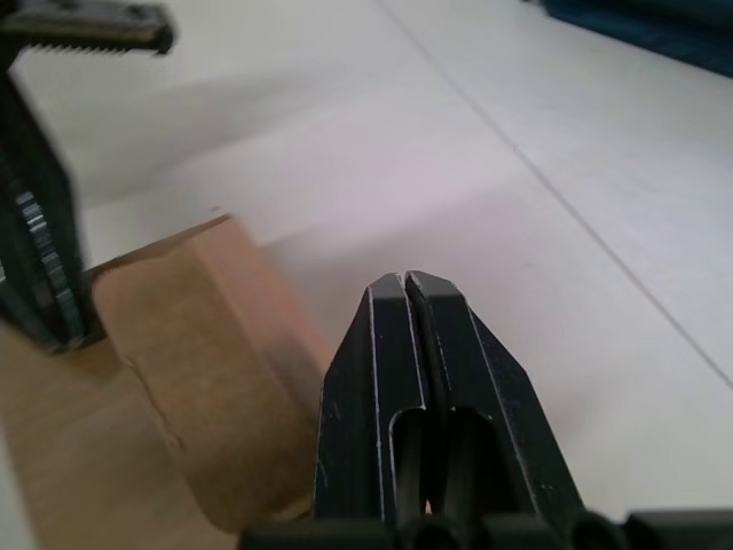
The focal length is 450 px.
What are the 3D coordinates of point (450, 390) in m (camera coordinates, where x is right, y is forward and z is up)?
(0.011, 0.062, -0.016)

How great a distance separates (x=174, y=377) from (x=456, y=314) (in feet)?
0.21

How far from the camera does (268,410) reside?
9.8 centimetres

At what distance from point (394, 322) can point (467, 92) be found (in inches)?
10.23

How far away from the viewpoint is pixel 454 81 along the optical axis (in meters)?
0.29

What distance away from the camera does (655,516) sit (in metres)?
0.05

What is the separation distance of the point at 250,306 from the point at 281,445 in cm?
3.6

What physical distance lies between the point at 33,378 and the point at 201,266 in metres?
0.05

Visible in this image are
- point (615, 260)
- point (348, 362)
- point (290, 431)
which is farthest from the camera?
point (615, 260)

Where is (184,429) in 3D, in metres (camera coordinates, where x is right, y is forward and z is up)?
(-0.039, 0.094, -0.032)

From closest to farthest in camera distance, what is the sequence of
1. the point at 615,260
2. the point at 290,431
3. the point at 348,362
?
the point at 348,362 < the point at 290,431 < the point at 615,260

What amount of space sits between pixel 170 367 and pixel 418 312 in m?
0.06

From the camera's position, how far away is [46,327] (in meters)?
0.10

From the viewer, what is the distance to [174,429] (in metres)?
0.09

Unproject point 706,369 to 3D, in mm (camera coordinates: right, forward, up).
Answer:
(144, 189, -40)

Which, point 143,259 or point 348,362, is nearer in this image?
point 348,362

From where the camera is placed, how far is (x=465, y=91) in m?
0.29

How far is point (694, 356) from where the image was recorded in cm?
19.2

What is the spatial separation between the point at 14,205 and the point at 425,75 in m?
0.25

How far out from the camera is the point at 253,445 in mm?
94

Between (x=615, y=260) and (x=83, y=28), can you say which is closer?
(x=83, y=28)

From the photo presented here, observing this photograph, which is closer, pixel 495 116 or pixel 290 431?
pixel 290 431

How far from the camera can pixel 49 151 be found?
0.369ft
